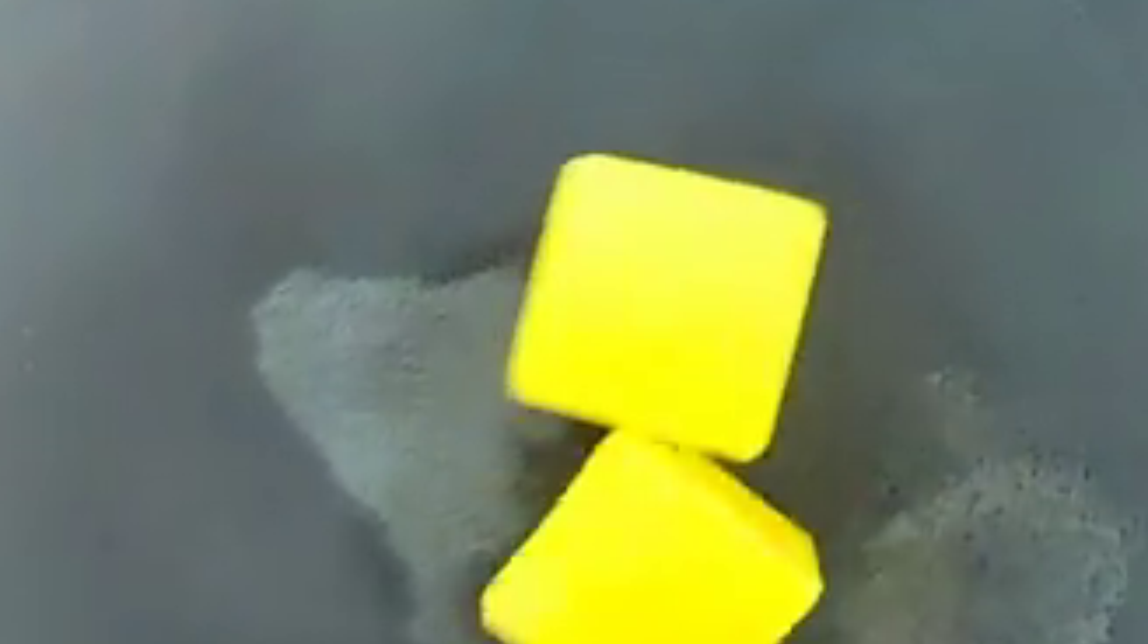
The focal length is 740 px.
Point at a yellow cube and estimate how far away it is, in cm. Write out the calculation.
Pixel: (666, 302)
Endpoints: (534, 270), (796, 335)
Size in the image = √((796 - 534)² + (335 - 270)²) = 270 px
True size ≈ 3.2 cm
Depth = focal length × true size / size in the image = 740 × 3.2 / 270 = 8.8 cm
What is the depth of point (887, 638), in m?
0.108
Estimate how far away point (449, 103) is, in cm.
11.8
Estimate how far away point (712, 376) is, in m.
0.084
